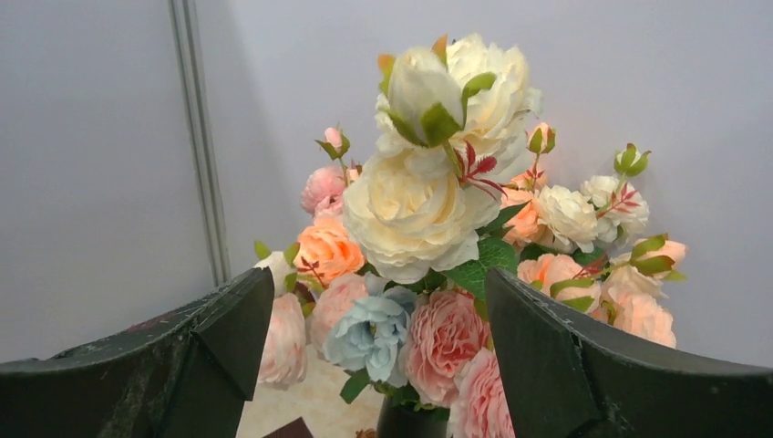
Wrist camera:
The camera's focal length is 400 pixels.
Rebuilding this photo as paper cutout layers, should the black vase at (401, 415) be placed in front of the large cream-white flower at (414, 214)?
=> no
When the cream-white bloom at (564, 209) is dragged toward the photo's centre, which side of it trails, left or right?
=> right
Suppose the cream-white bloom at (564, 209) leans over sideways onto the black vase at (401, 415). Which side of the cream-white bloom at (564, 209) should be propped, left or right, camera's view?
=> left
